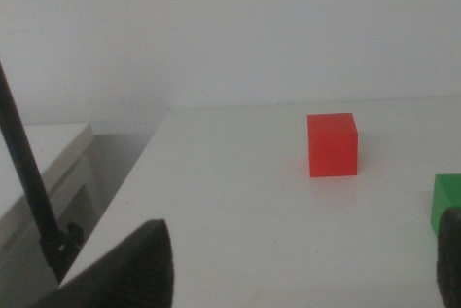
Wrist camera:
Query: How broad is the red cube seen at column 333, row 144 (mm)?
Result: 52
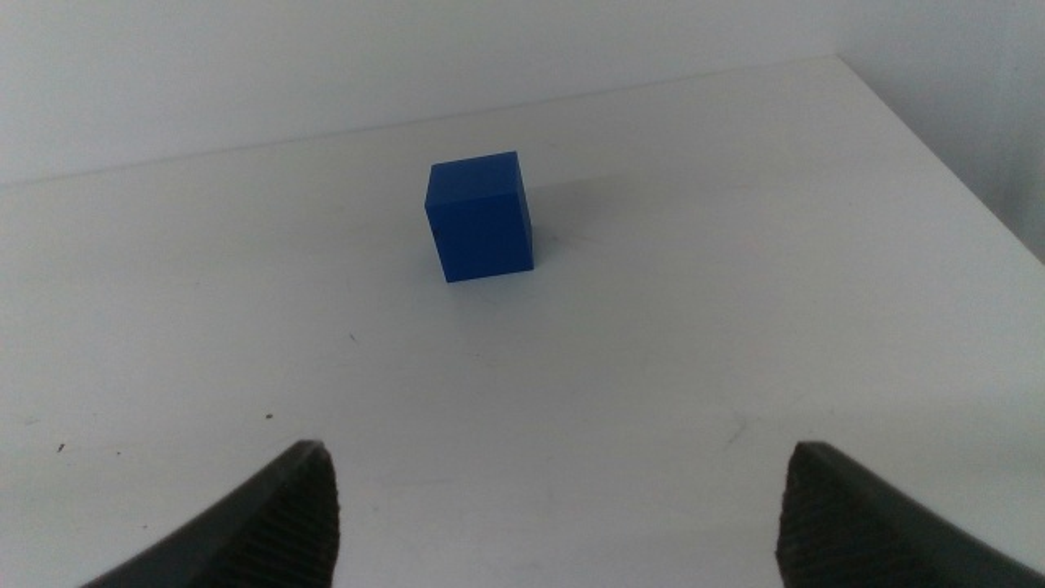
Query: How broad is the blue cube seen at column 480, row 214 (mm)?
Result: 54
